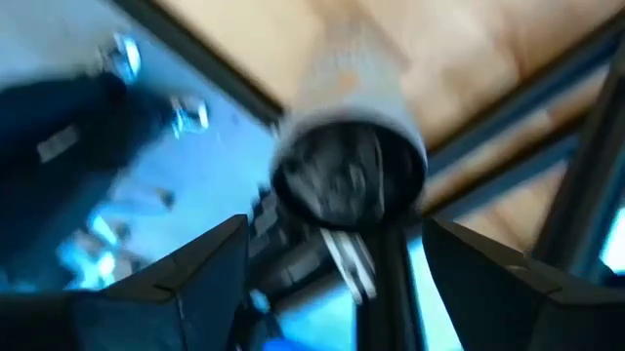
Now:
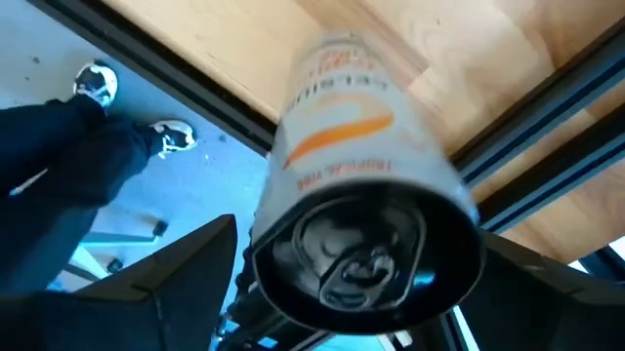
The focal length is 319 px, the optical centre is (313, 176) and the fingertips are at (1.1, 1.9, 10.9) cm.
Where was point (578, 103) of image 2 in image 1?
[538, 107]
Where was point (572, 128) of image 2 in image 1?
[533, 129]
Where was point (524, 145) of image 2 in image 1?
[493, 140]
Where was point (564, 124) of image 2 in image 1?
[527, 124]
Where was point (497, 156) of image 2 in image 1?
[469, 147]
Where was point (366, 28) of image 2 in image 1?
[365, 25]
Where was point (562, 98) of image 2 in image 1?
[525, 101]
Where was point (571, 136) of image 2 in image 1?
[533, 136]
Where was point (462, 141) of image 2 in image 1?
[440, 132]
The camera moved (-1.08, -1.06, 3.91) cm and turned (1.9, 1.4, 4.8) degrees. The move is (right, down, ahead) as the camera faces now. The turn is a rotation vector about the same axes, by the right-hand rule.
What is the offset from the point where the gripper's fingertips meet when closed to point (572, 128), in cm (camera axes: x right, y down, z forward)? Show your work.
Same point in image 1: (533, 129)
Lens distortion: small
With the camera's turn undone = (533, 129) rotated by (-1.9, -1.4, -4.8) degrees = (516, 123)
Shift in x = 516 − 572 = -56 px
Pixels from centre = 516 − 313 = 203 px
Depth = (focal length × move right − pixels from centre × move ahead) ÷ shift = (319 × (-1.08) − 203 × 3.91) ÷ (-56) = (-344.52 − 793.73) ÷ (-56) = -1138.25 ÷ (-56) = 20.3 cm
Right of the camera ≈ 16.7 cm
Down from the camera ≈ -3.2 cm
From the fingertips = (right, down, depth) − fingertips = (16.7, -3.2, 20.3) − (1.1, 1.9, 10.9) = (15.6, -5.1, 9.4) cm
Would closing now pinch that exact spot? no
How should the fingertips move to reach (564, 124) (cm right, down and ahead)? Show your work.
Same point in image 1: (527, 124)
Lens distortion: small
With the camera's turn undone = (527, 124) rotated by (-1.9, -1.4, -4.8) degrees = (510, 119)
Shift in x = 510 − 564 = -54 px
Pixels from centre = 510 − 313 = 197 px
Depth = (focal length × move right − pixels from centre × move ahead) ÷ shift = (319 × (-1.08) − 197 × 3.91) ÷ (-54) = (-344.52 − 770.27) ÷ (-54) = -1114.79 ÷ (-54) = 20.6 cm
Right of the camera ≈ 16.5 cm
Down from the camera ≈ -3.5 cm
From the fingertips = (right, down, depth) − fingertips = (16.5, -3.5, 20.6) − (1.1, 1.9, 10.9) = (15.4, -5.4, 9.7) cm
Would closing now pinch that exact spot? no
